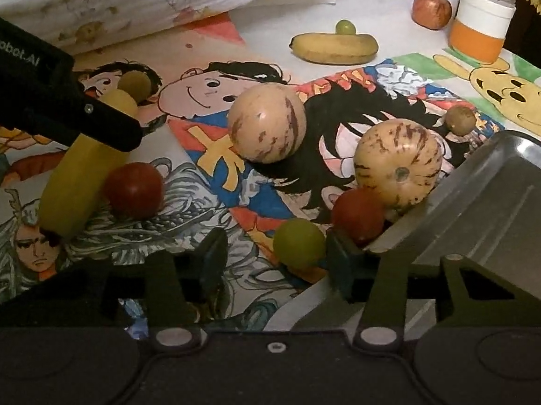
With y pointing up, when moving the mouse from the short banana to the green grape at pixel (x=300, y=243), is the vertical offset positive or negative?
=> negative
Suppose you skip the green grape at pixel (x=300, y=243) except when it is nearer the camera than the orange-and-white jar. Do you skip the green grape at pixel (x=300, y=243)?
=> no
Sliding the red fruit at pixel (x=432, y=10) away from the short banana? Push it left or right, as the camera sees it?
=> right
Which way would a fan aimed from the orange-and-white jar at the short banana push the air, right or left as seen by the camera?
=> left
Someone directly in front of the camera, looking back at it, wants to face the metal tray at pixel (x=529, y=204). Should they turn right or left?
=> left
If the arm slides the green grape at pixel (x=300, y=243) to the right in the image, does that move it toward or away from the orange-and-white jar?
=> toward
